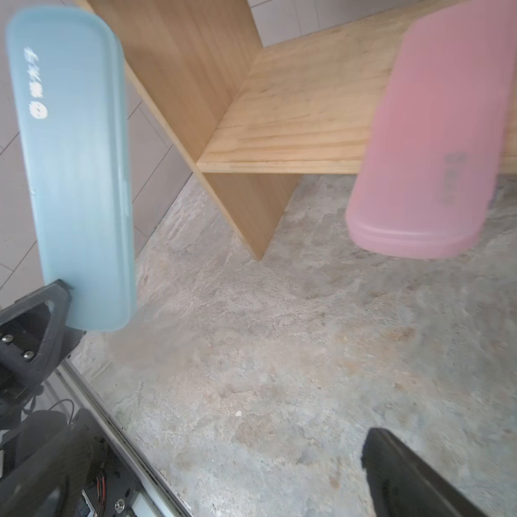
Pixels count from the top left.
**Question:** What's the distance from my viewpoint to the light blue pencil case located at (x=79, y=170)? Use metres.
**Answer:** roughly 0.217 m

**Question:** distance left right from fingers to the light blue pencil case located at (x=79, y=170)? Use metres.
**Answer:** 0.111 m left

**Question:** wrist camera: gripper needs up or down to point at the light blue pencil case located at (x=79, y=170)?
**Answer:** up

